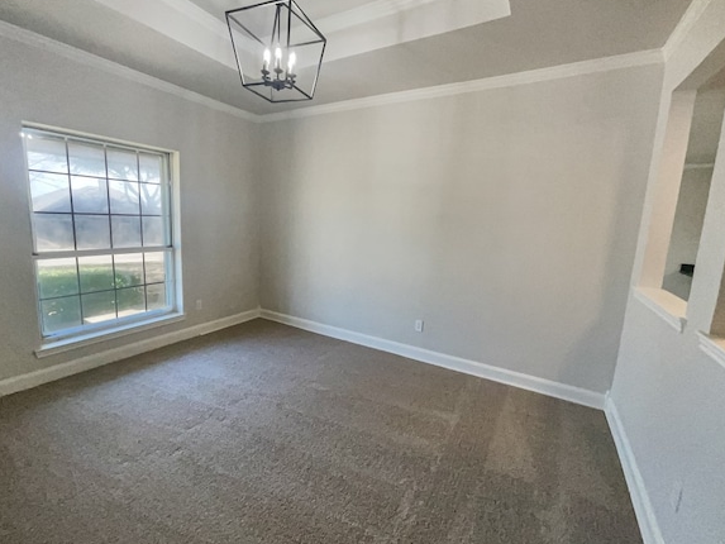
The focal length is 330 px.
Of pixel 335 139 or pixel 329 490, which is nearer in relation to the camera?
pixel 329 490

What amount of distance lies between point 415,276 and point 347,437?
176 cm

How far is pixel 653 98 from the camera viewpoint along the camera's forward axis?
239 centimetres

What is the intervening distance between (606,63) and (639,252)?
141 centimetres

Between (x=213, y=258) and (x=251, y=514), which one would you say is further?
(x=213, y=258)

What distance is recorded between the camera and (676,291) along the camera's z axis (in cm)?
500

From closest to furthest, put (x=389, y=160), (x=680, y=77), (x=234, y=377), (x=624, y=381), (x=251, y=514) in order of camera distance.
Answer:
(x=251, y=514) → (x=680, y=77) → (x=624, y=381) → (x=234, y=377) → (x=389, y=160)

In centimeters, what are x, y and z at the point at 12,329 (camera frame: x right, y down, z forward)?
(-271, 44, 248)

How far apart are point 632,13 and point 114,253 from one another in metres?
4.36

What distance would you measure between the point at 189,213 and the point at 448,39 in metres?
3.03

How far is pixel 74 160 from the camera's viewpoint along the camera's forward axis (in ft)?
9.09

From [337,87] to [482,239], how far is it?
2.03 m

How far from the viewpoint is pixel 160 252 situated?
11.8 ft

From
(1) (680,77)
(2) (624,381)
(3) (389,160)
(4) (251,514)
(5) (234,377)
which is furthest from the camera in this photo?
(3) (389,160)

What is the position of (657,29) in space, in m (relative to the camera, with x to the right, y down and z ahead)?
(1.83, -1.51, 2.09)

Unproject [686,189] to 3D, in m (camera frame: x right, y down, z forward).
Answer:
(4.89, -1.27, 5.16)

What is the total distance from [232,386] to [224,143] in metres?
2.80

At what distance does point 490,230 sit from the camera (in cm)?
305

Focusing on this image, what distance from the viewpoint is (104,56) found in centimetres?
265

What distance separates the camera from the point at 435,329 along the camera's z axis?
11.2 feet

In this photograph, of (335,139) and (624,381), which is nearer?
(624,381)

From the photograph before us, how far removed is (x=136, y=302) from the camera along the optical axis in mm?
3439

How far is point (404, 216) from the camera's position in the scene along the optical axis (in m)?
3.47
